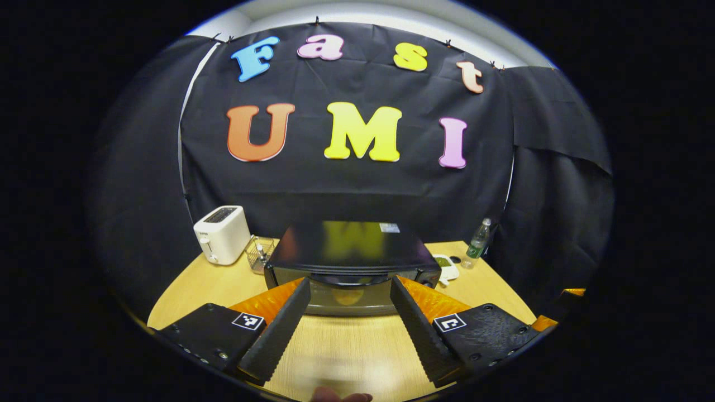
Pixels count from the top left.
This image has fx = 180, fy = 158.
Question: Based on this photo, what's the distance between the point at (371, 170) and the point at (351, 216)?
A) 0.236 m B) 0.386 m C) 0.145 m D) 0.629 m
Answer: A)

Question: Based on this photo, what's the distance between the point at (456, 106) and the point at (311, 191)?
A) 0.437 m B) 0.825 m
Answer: B)

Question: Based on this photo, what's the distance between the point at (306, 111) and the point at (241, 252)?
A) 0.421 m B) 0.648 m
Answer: B)

